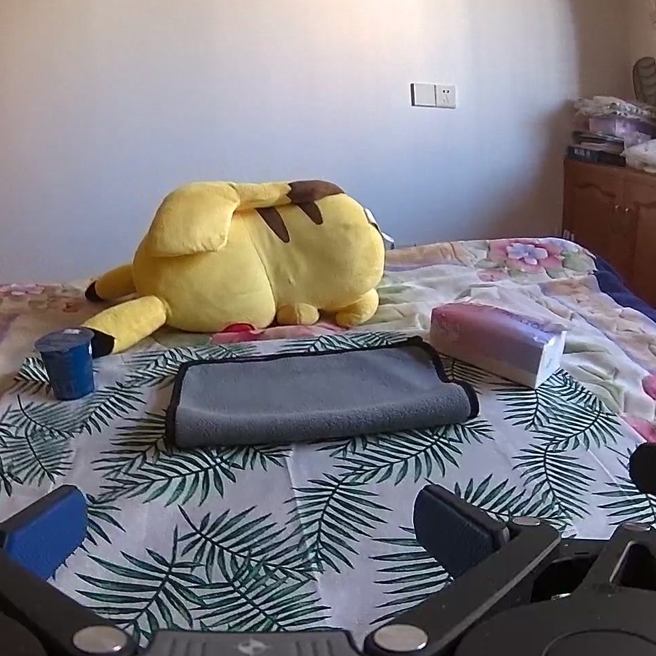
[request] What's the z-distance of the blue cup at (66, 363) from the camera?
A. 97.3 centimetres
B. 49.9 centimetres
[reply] B
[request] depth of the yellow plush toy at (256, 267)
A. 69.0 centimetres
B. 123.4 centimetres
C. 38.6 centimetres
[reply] A
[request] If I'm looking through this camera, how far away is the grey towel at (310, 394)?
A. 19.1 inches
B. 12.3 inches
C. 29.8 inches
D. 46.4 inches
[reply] A
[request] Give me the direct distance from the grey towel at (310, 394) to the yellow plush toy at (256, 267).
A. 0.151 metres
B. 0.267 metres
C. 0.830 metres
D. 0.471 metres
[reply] B
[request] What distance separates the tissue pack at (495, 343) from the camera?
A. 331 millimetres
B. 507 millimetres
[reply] B
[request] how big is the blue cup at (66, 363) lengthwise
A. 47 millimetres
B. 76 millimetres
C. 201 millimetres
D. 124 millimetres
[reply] B
